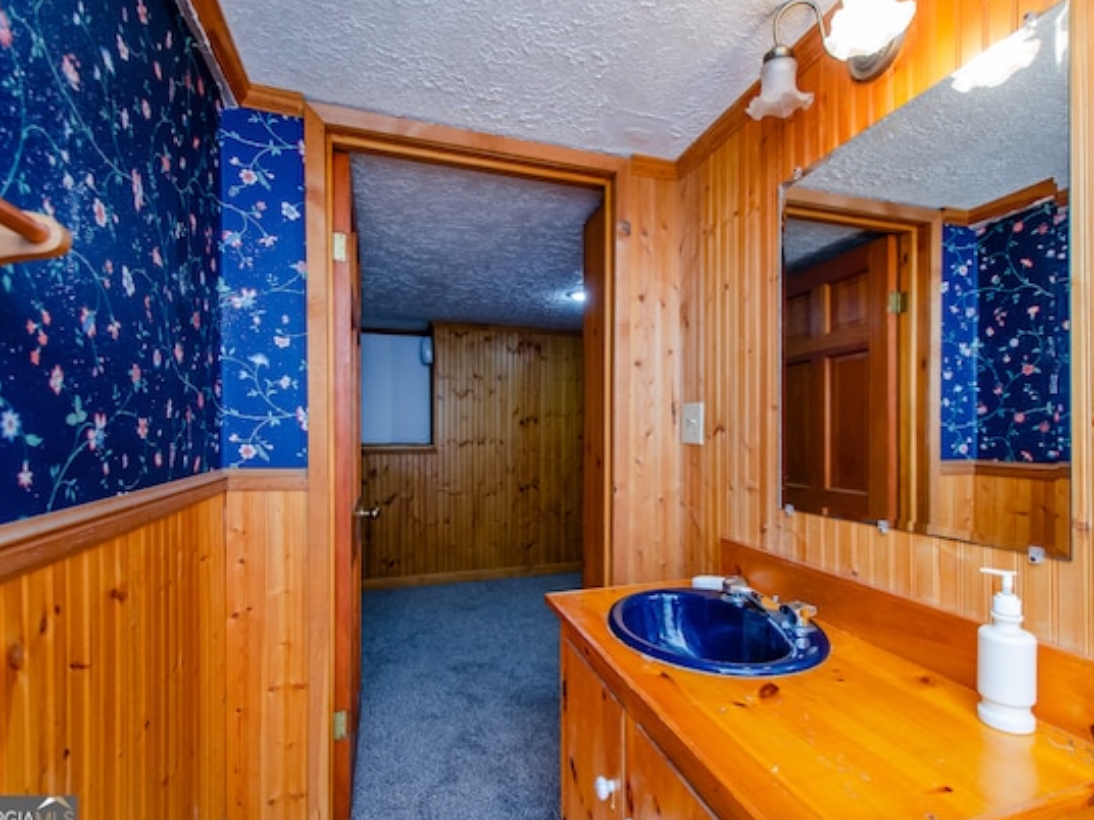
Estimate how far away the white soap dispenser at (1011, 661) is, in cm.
77.9
